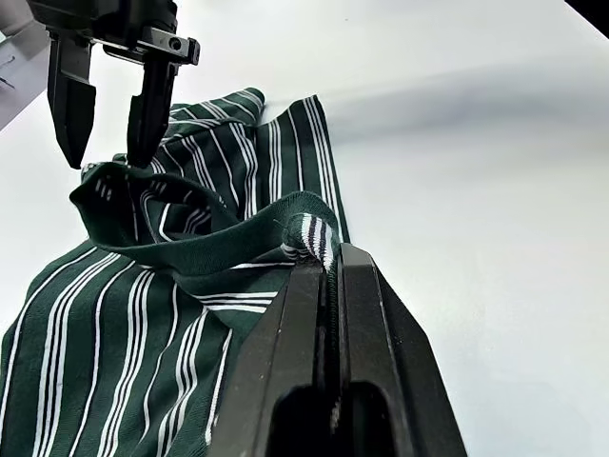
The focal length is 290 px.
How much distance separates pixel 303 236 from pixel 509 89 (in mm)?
291

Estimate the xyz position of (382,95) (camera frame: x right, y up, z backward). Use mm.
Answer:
(68, 153, -297)

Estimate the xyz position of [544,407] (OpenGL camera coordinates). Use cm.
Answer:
(10.6, -7.5, -13.2)

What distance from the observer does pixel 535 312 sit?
15.7 centimetres

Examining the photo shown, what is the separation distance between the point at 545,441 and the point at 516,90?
279 millimetres

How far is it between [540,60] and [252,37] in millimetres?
400

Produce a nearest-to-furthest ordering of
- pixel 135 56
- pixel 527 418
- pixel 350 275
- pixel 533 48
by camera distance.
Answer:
pixel 350 275 → pixel 527 418 → pixel 135 56 → pixel 533 48

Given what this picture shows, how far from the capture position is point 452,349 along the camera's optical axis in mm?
154

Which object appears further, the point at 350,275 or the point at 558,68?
the point at 558,68

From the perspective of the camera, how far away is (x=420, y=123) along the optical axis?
0.26m

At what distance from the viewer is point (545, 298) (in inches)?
6.30

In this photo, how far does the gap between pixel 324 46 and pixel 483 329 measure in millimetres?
407

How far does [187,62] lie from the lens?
20.9 cm

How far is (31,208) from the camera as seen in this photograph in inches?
11.90

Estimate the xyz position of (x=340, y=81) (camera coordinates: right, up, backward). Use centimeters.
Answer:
(2.8, 18.7, -33.1)

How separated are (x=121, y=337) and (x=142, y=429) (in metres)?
0.06

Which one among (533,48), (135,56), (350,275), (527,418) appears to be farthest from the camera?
(533,48)

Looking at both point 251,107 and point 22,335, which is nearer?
point 22,335

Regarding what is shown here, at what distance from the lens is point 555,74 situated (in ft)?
0.87

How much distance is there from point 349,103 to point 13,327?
0.33 m

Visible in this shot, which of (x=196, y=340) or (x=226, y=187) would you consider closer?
(x=196, y=340)

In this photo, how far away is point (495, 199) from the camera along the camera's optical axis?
0.20 meters

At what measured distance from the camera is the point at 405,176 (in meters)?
0.23
